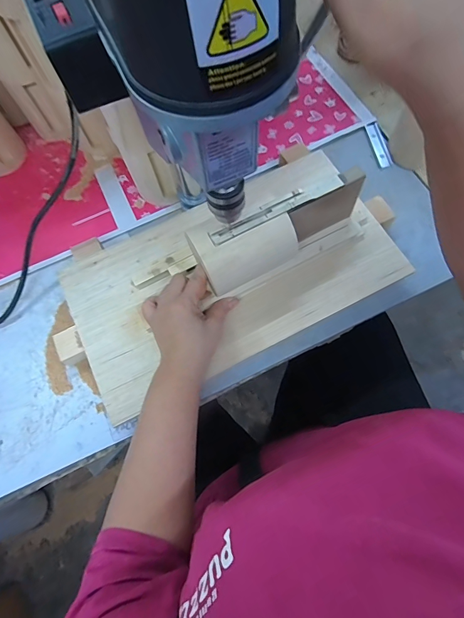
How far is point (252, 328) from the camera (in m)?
0.420
